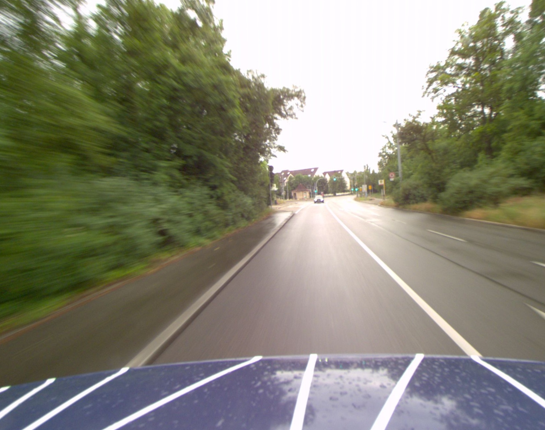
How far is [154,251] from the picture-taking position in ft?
26.4

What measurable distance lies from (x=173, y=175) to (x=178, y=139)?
3.67 meters

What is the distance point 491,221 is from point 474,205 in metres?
3.98

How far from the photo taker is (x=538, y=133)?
74.3ft

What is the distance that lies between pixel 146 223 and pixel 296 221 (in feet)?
42.7

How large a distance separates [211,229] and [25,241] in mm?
7571

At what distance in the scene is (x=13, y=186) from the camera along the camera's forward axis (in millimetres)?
5673

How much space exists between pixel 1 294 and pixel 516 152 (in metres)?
28.4

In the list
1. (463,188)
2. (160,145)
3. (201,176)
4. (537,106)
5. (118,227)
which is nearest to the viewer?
(118,227)

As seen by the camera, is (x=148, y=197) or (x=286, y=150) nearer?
(x=148, y=197)

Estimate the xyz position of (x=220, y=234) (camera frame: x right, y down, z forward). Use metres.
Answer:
(-1.95, 0.72, 12.83)

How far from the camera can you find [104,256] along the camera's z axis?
651 cm

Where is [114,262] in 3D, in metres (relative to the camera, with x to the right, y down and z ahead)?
(-3.02, 0.90, 6.69)

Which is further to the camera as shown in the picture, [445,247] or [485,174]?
[485,174]

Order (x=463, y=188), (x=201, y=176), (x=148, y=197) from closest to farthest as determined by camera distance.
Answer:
(x=148, y=197), (x=201, y=176), (x=463, y=188)

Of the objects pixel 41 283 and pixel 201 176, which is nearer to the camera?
pixel 41 283

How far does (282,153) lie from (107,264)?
21.5 m

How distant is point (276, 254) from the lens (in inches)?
363

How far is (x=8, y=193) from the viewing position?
5492 mm

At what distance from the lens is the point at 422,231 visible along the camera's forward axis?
12.2 m

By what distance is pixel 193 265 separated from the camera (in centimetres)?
804

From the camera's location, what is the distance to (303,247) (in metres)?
10.2

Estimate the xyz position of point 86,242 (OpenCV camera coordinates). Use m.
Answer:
(-3.06, 0.44, 5.80)
